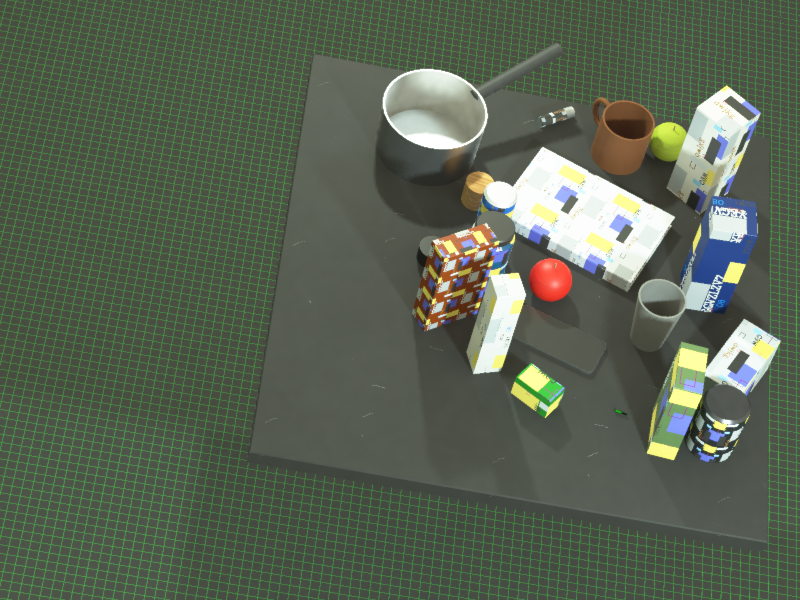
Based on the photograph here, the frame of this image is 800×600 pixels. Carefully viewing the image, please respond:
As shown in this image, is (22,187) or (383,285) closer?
(383,285)

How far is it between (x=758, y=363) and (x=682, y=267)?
10.34 inches

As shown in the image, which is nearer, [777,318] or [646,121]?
[646,121]

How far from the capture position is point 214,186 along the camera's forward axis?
509.1 centimetres

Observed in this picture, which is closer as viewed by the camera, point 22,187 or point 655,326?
point 655,326

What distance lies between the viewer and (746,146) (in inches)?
166.17

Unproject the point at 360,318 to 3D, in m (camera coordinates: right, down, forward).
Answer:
(-0.061, 0.028, 4.027)

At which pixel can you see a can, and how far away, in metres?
(718,423), 3.888 metres

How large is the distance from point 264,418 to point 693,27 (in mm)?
2037

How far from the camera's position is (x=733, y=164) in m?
4.232

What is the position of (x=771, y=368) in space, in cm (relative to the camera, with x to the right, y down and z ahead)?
(71.6, 13.2, 504.4)

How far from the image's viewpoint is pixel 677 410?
3865mm

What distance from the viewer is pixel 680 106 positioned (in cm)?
543.3

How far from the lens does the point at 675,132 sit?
4296 mm

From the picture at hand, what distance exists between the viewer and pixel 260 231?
5.042 meters

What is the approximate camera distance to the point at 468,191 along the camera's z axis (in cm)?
417.4

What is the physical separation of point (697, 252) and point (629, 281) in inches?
4.80

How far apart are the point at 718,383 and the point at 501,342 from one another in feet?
1.104
